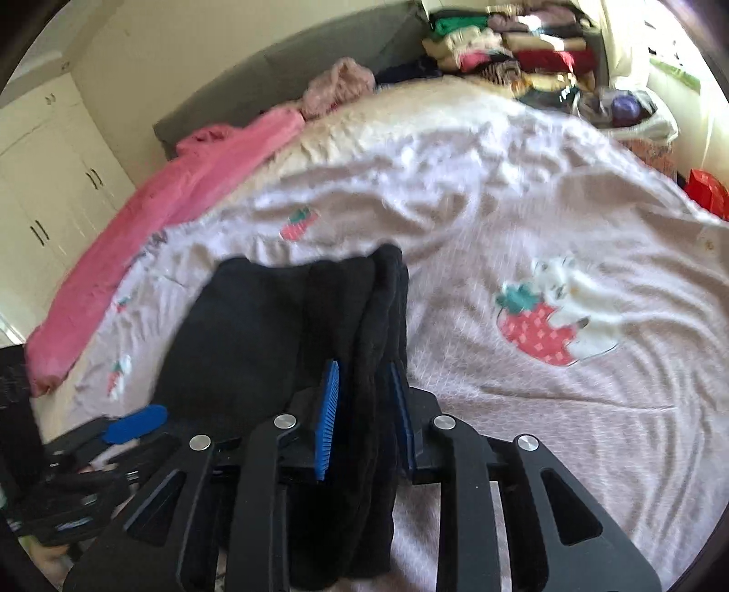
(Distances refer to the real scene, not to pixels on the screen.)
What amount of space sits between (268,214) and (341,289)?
11.43 inches

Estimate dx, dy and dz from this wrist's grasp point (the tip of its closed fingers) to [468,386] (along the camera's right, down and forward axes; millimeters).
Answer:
(62, 16, 25)

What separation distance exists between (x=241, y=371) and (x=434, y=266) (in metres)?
0.166

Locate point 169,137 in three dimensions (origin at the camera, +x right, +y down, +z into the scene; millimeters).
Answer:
(-1533, -1281, 1545)

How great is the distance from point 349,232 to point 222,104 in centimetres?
201.2

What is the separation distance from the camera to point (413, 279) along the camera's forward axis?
0.225m

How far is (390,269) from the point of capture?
189 millimetres

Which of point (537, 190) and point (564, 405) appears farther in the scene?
point (537, 190)

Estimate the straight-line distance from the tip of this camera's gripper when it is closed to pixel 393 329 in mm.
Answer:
46

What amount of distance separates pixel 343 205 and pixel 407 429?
0.298 meters

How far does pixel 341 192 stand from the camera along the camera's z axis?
343mm

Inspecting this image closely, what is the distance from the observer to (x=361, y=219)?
298 mm

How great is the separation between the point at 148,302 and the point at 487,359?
1.753ft

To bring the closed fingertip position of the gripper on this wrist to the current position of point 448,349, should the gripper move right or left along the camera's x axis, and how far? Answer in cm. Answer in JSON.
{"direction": "right", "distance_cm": 5.5}

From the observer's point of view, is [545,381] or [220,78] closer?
[545,381]

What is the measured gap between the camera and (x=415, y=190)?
29.5 centimetres

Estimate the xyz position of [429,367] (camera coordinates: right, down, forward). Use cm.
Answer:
(4.3, 4.4, 17.3)

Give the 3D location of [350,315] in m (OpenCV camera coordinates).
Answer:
(-0.007, 0.010, 0.168)

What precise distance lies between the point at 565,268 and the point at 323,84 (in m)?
1.590

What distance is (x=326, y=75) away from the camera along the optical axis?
1.197m

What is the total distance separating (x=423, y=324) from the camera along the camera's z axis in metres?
0.196

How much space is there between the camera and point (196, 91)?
1.417 meters

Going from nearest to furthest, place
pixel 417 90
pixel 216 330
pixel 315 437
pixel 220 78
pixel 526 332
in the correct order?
pixel 315 437 < pixel 526 332 < pixel 216 330 < pixel 417 90 < pixel 220 78

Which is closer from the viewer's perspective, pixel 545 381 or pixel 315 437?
pixel 315 437

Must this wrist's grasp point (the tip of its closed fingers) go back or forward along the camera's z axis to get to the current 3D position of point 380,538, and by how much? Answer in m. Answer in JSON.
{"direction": "back", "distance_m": 0.036}

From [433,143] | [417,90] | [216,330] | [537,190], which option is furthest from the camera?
[417,90]

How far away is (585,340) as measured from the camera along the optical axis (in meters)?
0.135
